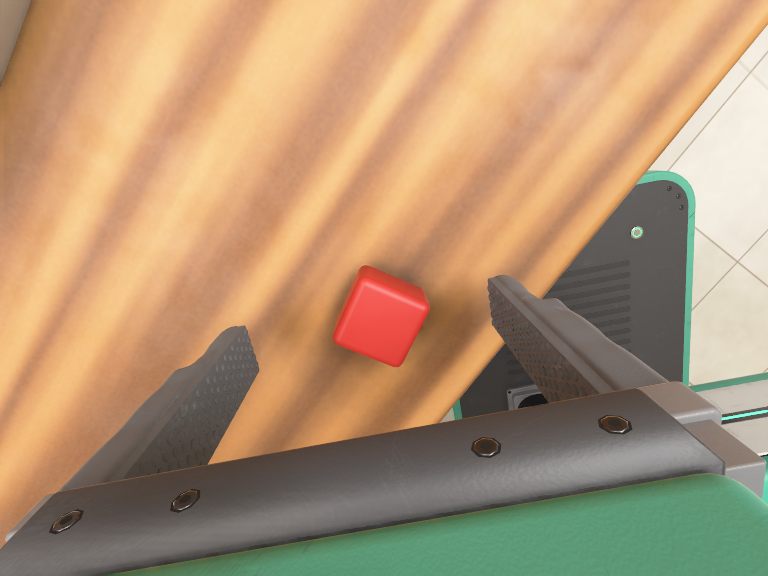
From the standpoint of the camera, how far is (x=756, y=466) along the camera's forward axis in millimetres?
65

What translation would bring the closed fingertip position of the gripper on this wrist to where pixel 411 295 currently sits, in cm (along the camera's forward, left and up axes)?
(-0.3, -1.9, 1.4)

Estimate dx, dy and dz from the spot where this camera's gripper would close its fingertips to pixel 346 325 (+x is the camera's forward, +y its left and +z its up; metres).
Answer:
(-0.003, 0.011, 0.000)

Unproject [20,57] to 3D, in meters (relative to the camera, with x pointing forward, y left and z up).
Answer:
(0.171, 0.155, 0.098)

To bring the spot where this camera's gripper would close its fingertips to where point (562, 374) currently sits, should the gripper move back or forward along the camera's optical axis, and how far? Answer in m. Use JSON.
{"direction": "back", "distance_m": 0.076}

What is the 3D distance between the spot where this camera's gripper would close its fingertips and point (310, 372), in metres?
0.056

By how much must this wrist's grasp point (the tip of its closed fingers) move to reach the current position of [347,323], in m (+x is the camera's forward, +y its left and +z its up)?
(-0.004, 0.010, 0.001)

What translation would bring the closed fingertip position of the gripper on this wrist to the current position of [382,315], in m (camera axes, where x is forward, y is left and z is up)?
(-0.004, -0.006, 0.005)

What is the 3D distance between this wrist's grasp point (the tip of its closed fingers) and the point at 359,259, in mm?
36

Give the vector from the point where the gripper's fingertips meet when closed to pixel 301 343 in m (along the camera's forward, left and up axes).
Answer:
(0.029, 0.038, -0.012)

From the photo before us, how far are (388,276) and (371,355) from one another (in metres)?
0.039

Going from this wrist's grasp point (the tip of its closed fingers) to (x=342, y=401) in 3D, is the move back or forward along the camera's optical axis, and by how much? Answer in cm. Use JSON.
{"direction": "forward", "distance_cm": 4.0}

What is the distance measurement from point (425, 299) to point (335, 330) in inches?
1.73

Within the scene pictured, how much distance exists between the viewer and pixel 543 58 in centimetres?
17.6

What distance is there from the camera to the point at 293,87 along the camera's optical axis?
0.582 ft

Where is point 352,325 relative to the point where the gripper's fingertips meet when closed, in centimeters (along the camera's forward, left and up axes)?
(-0.3, 0.8, 0.0)

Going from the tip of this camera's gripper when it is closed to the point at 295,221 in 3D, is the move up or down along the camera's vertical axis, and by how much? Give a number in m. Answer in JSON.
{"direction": "up", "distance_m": 0.049}

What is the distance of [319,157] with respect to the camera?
186 millimetres

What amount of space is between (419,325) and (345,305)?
0.116 ft

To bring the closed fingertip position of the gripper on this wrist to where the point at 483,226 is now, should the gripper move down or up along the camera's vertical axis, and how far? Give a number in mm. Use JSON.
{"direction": "up", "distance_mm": 47}
